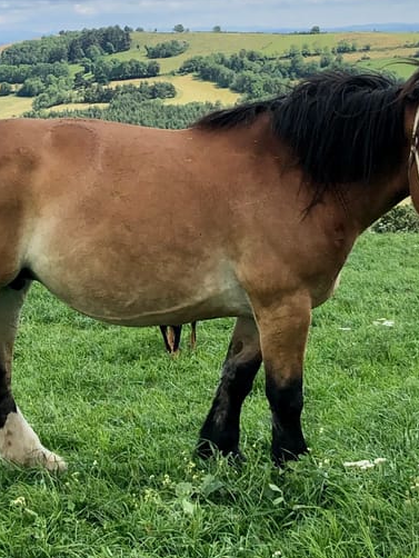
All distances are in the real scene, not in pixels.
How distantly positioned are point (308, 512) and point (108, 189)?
231 cm

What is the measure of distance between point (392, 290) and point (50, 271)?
327 inches

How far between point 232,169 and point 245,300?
864 mm

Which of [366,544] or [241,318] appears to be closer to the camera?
[366,544]

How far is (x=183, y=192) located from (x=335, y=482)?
2024mm

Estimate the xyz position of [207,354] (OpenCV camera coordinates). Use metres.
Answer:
(-0.03, 0.85, 8.64)

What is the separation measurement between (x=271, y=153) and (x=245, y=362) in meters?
1.47

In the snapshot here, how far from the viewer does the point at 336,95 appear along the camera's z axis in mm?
4893

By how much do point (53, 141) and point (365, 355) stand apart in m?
4.75

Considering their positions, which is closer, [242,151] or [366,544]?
[366,544]

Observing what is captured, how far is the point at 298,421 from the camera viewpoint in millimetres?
5018

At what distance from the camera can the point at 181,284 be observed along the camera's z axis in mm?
4863

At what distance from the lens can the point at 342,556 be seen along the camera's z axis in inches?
154

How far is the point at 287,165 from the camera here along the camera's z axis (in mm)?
4878

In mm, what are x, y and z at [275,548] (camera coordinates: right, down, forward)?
(348, 1435, 4064)

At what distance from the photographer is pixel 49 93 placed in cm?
7345

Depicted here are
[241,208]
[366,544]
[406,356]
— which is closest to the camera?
[366,544]

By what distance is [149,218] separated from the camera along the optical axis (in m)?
4.76

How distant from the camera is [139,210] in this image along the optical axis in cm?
475

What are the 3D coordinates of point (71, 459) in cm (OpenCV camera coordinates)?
(-100, 131, 548)

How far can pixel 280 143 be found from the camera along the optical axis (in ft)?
16.2

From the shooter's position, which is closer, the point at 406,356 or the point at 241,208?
the point at 241,208

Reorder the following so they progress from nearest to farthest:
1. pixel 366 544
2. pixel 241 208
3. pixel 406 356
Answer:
pixel 366 544, pixel 241 208, pixel 406 356
